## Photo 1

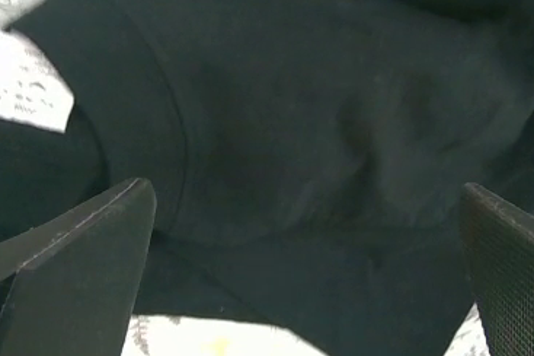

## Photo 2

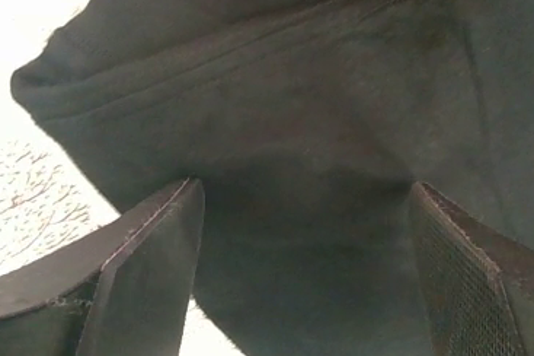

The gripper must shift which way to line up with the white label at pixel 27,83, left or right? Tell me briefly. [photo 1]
My answer: left.
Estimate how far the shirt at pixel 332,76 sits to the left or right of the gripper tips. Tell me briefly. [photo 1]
That's 1.1 centimeters to the right.
